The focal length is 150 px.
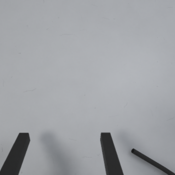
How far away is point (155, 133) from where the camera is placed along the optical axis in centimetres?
19.2

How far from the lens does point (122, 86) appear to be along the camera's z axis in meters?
0.194

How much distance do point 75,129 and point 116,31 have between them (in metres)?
0.147

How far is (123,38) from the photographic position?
8.36 inches

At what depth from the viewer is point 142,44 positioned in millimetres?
219

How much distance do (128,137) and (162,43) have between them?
152 mm

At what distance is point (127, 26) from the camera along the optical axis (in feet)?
0.719

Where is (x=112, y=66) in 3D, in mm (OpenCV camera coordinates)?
(33, -28, 197)

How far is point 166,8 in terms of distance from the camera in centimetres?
25.0

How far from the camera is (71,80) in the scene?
0.579 ft

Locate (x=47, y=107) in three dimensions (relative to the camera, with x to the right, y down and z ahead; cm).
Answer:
(-4.5, 2.3, 16.2)

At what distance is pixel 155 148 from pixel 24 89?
0.174 meters

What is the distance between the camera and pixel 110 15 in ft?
0.706

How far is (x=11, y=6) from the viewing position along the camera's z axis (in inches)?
6.96

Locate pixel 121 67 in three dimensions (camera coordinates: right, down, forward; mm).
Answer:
(45, -27, 200)
